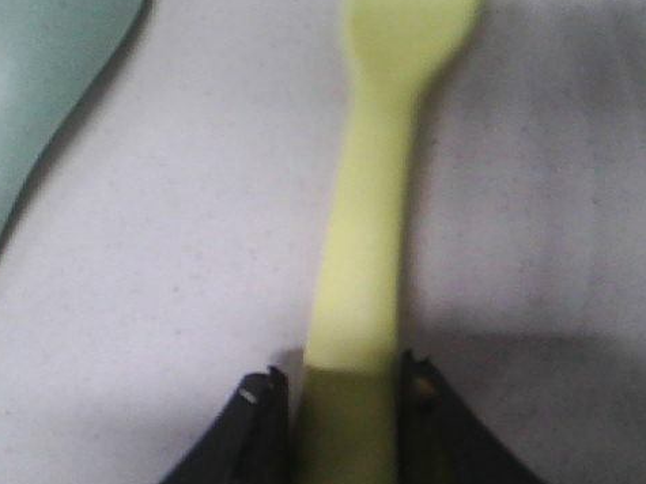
What distance is the pale-yellow fork located at (377, 200) from the camera at? Use inches. Tell me briefly.
Answer: Estimated at 5.0 inches.
Guess how far the point at (525, 133) is from the lens. Use inches. Tell me briefly.
Answer: Looks like 5.1 inches.
Find the real distance, not the image one, between the point at (624, 2) and the pale-yellow fork located at (377, 200). Use inches. Tell me briefly.
Answer: Somewhere around 2.4 inches.
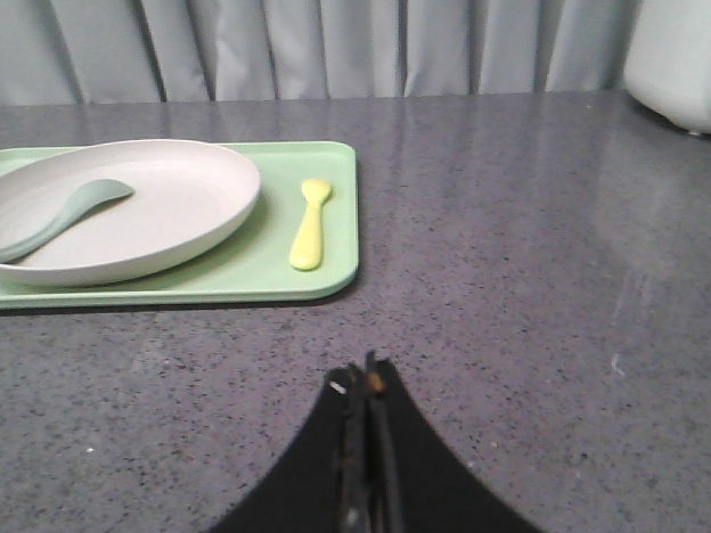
What distance is the point at (16, 185) from the camera at? Use inches. Tell me briefly.
Answer: Estimated at 18.7 inches.
Guess how far the muted green-grey spoon-like utensil located at (58, 216) is from the lens. Use inches. Tell me briefly.
Answer: Looks like 17.5 inches.
Find the real distance, not the image one, between the point at (498, 360) and the tray located at (332, 212). Use inches. Tell me briefly.
Answer: Somewhere around 8.1 inches.
